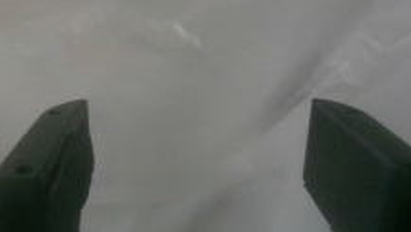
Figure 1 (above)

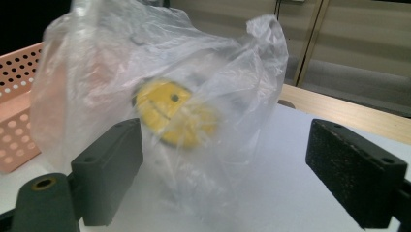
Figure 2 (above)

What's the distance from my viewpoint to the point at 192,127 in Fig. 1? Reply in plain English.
0.148 m from the camera.

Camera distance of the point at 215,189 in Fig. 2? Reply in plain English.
Depth: 0.262 m.

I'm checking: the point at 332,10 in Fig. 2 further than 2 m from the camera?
no

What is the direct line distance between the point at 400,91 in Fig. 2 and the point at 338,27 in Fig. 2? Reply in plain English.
Roughly 0.587 m in a straight line.

